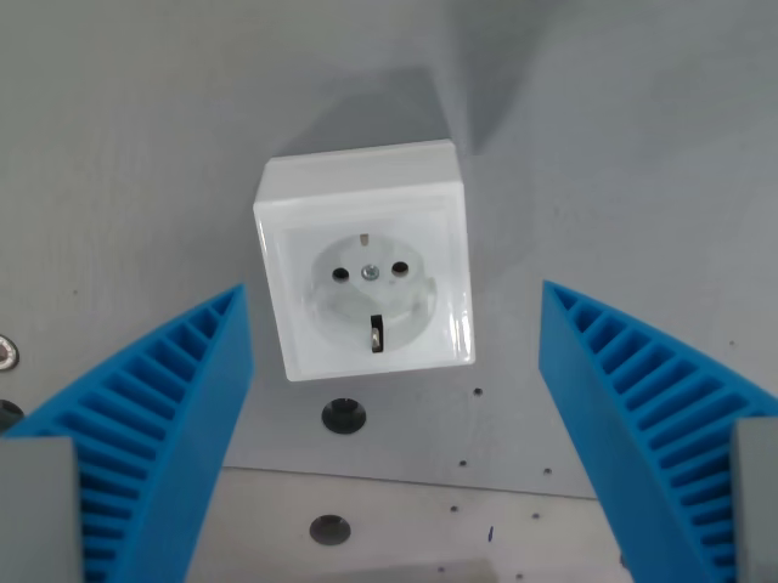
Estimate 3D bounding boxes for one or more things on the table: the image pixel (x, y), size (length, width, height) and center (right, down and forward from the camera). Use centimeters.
1. white power socket: [365, 252]; [6.0, 6.0, 4.9]; [-0.6, -1.2, 24.1] cm

